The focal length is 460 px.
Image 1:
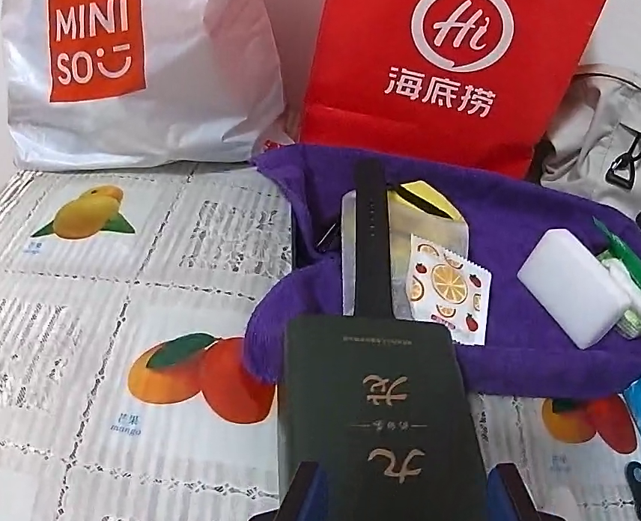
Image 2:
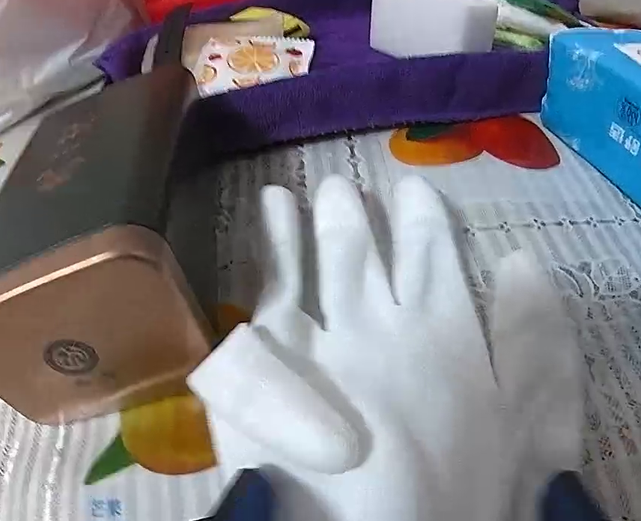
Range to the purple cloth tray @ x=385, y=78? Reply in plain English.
The purple cloth tray @ x=385, y=78 lies at roughly 8.0 in from the camera.

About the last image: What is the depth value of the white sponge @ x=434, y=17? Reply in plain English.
The distance between the camera and the white sponge @ x=434, y=17 comes out to 9.3 in.

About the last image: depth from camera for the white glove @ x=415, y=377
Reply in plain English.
The estimated depth of the white glove @ x=415, y=377 from the camera is 4.9 in.

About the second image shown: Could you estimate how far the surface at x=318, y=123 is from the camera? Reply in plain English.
The camera sees the surface at x=318, y=123 at a depth of 8.4 in.

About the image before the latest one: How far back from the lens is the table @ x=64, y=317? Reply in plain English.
The table @ x=64, y=317 sits 10.0 in from the camera.

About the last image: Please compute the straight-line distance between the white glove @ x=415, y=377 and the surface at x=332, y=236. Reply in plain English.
The Euclidean distance from the white glove @ x=415, y=377 to the surface at x=332, y=236 measures 2.5 in.

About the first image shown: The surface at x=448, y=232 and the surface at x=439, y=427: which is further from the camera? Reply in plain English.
Depth comparison of the surface at x=448, y=232 and the surface at x=439, y=427: the farther is the surface at x=448, y=232.

